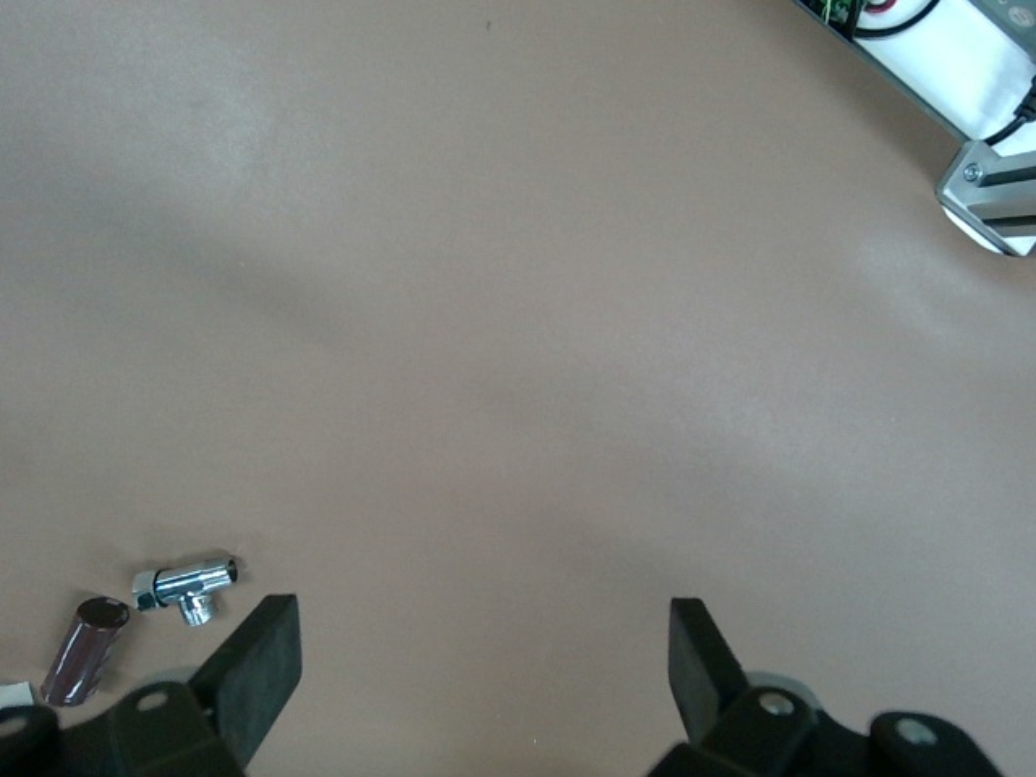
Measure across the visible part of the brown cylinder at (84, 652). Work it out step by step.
Actual size ≈ 2.7 cm
Opposite edges: (62, 641), (104, 662)
Size in the image = sqrt((104 - 62)^2 + (662 - 641)^2) = 47 px
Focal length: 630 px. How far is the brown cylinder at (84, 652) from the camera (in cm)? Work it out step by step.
Depth = focal length * actual size / size in the image = 630 * 2.7 / 47 = 36.2 cm
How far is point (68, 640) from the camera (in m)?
0.382
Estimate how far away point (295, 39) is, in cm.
35.2
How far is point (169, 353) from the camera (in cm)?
37.7
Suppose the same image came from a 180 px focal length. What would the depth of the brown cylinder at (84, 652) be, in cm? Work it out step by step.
Depth = focal length * actual size / size in the image = 180 * 2.7 / 47 = 10.3 cm
